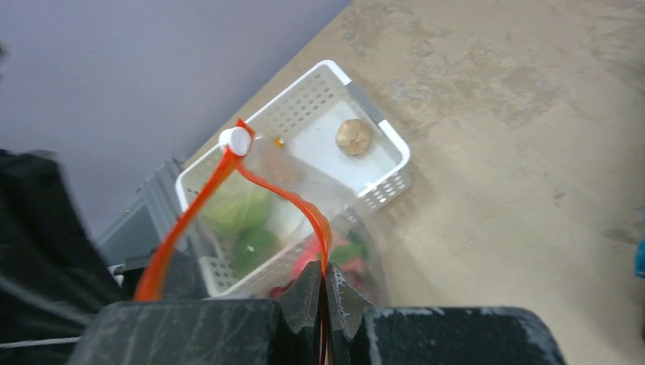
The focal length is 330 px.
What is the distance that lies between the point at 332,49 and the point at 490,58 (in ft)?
0.859

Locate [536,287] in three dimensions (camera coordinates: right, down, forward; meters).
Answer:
(0.222, 0.108, 0.348)

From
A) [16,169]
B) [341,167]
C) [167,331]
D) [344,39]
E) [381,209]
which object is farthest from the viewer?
[344,39]

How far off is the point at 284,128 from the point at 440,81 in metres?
0.245

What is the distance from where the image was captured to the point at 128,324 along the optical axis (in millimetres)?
32

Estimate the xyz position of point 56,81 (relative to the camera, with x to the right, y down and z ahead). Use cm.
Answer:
(-38.2, -14.7, 45.8)

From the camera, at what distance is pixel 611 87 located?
38.8 centimetres

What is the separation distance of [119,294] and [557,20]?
0.576 metres

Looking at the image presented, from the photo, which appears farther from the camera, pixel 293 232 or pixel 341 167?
pixel 341 167

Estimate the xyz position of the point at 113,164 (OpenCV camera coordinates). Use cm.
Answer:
(-38.5, -3.9, 58.8)

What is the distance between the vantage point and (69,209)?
0.167 metres

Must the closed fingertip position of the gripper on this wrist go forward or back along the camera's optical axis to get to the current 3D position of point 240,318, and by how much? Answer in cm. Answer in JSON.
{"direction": "back", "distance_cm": 11.3}

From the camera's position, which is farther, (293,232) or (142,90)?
(142,90)

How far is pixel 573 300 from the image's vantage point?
33.2 cm

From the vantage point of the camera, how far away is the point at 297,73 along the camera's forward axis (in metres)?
0.598

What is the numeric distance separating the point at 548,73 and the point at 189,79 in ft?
1.783

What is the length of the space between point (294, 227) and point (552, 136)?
34.4cm

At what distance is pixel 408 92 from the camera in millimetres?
494

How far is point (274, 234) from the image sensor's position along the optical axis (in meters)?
0.455

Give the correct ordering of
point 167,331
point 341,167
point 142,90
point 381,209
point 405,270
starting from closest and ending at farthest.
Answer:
point 167,331 < point 405,270 < point 381,209 < point 341,167 < point 142,90

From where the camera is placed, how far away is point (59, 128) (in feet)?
1.635

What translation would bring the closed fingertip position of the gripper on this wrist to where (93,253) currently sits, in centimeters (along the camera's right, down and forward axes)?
(-12.2, -0.1, 2.7)

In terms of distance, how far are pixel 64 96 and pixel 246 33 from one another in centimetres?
29.1

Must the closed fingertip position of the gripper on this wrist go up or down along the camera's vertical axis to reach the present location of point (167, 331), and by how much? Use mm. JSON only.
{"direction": "up", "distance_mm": 22}

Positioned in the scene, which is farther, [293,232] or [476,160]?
[293,232]

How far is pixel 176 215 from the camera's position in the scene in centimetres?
58.6

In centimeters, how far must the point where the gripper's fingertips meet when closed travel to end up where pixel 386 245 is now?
29.4
